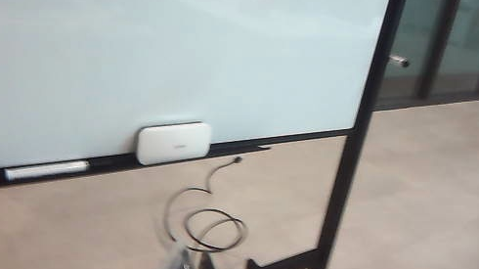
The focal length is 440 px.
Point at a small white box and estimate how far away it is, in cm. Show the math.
Position in the image: (162, 144)
Endpoints: (171, 125), (175, 159)
Apparent size = sqrt((175 - 171)**2 + (159 - 125)**2) = 34 px
Real size ~ 5.8 cm
Depth = focal length * real size / apparent size = 440 * 5.8 / 34 = 75.1 cm
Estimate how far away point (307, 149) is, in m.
2.60
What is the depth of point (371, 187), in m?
2.27
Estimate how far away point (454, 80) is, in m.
4.03
